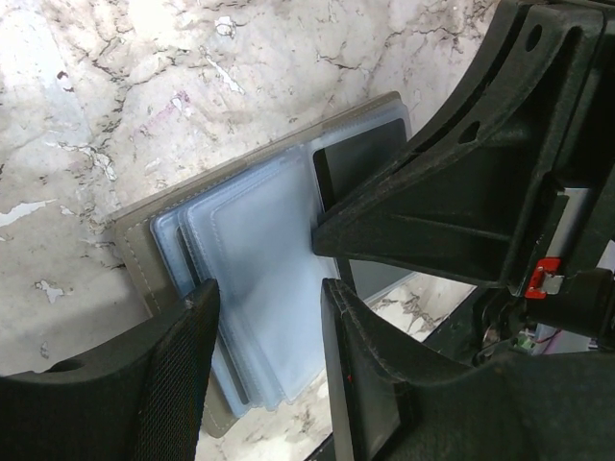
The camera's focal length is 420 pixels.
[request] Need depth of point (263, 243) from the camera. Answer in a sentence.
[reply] I'd estimate 167 mm.
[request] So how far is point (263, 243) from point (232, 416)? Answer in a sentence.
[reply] The distance is about 74 mm.
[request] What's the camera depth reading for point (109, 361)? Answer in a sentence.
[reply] I'd say 73 mm.
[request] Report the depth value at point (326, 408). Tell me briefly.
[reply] Close to 231 mm.
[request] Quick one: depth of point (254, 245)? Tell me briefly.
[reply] Somewhere near 163 mm.
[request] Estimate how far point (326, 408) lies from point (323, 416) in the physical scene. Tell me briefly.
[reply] About 4 mm apart.
